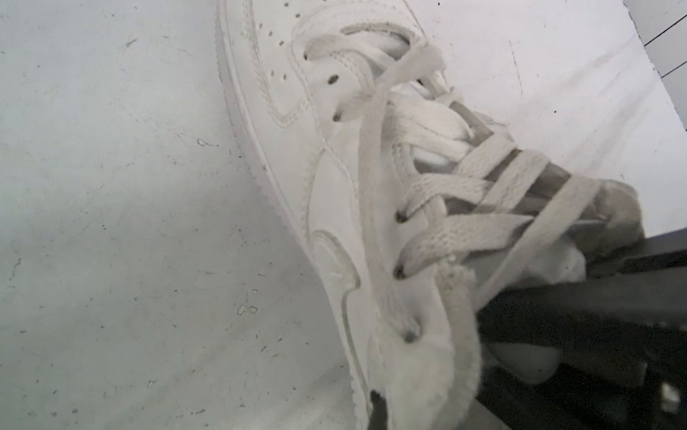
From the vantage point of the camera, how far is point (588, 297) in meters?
0.088

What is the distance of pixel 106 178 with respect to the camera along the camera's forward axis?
197 millimetres

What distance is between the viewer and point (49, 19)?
20.6cm

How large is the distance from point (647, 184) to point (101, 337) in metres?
0.462

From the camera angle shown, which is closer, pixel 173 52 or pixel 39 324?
pixel 39 324

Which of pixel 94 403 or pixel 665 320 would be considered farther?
pixel 94 403

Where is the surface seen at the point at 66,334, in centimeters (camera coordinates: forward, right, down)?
(17.7, -10.4, 4.2)

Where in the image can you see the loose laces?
(461, 190)

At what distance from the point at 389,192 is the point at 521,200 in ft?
0.119

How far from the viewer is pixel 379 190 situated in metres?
0.097

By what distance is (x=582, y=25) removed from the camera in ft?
1.434

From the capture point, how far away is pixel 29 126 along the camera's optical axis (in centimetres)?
19.2

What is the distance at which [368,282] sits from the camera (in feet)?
0.304

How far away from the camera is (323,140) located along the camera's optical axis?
0.391 feet

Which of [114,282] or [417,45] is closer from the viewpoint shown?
[417,45]

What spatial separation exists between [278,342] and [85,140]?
4.77 inches

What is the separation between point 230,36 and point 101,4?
10.8 cm

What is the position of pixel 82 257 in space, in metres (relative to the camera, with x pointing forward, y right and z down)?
(0.186, -0.105, 0.015)
